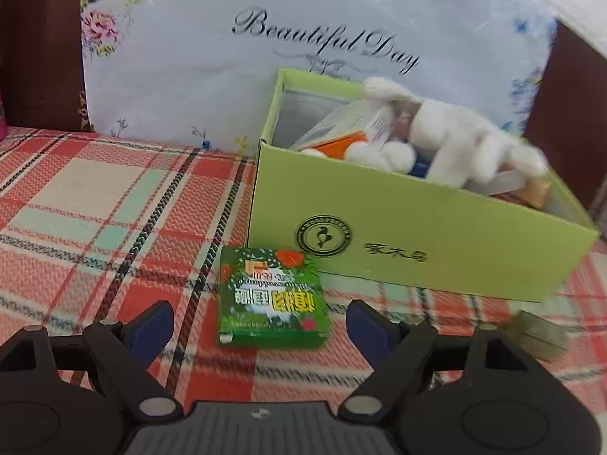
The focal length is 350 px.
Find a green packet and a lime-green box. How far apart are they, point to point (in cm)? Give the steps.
Green packet: pixel (270, 291), depth: about 19.5 cm
Lime-green box: pixel (372, 223), depth: about 20.3 cm
Difference in the image plane: about 7.3 cm
Depth difference = 20.3 - 19.5 = 0.8 cm
Straight-line distance = sqrt(difference in the image plane^2 + depth difference^2) = sqrt(7.3^2 + 0.8^2) = 7.3 cm
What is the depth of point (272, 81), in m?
0.31
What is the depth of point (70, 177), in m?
0.28
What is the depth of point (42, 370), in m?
0.07
